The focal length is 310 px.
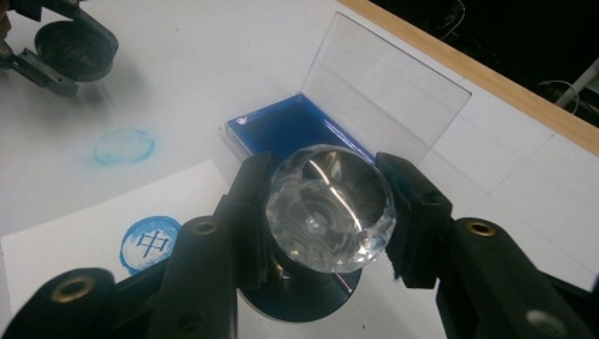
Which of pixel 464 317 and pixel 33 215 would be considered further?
pixel 33 215

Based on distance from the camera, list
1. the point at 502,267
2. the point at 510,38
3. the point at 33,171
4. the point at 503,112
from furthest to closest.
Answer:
the point at 510,38, the point at 503,112, the point at 33,171, the point at 502,267

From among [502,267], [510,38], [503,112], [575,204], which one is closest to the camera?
[502,267]

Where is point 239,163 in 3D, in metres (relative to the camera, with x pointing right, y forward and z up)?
(-0.051, 0.265, 0.006)

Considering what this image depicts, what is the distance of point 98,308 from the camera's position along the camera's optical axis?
54mm

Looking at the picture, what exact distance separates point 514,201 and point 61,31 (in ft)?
1.350

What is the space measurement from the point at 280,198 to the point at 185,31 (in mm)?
388

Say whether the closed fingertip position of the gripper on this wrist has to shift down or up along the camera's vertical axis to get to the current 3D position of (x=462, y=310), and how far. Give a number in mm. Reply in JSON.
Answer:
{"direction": "down", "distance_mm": 22}

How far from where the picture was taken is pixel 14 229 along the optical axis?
207 millimetres

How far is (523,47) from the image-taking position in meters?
1.550

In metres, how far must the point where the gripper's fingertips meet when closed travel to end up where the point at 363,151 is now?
0.161

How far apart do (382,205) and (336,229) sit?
0.015m

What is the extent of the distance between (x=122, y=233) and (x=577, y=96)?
1782mm

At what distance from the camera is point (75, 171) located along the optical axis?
242 mm

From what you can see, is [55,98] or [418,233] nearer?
[418,233]

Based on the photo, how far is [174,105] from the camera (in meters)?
0.303

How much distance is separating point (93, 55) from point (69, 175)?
10.3cm

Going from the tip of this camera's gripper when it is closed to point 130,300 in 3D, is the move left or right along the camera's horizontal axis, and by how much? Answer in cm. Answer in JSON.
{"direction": "left", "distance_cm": 4.4}

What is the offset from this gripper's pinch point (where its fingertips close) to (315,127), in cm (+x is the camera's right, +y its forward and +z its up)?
(0.7, 17.0, 4.7)

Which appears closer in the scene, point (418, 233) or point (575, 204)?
point (418, 233)

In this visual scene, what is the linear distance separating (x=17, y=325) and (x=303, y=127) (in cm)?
24.5

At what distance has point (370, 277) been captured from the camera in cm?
21.1

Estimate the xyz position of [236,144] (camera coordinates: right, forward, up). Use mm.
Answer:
(-55, 274, 23)

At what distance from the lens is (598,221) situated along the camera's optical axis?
0.266 meters

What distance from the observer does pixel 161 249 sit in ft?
0.685

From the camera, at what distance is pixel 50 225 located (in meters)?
0.211

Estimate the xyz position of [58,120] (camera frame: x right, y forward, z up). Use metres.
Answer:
(-0.216, 0.274, 0.045)
